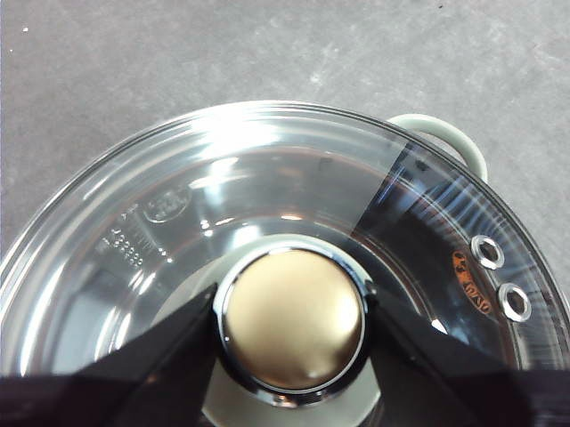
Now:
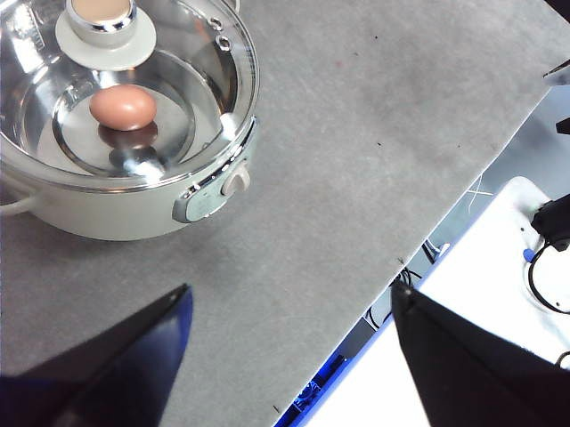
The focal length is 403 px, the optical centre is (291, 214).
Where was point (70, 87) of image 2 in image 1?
hidden
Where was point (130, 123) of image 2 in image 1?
hidden
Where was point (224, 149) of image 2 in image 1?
out of view
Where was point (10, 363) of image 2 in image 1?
out of view
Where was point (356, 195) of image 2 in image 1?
out of view
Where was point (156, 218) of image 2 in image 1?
out of view
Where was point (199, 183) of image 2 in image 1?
out of view
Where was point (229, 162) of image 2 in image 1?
out of view
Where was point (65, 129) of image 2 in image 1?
hidden
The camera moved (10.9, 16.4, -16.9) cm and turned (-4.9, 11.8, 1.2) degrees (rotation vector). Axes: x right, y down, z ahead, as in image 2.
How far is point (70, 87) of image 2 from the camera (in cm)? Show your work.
In image 1: hidden, so can't triangulate
Estimated depth ~ 40.7 cm
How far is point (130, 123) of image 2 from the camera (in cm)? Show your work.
In image 1: hidden, so can't triangulate
Estimated depth ~ 38.8 cm
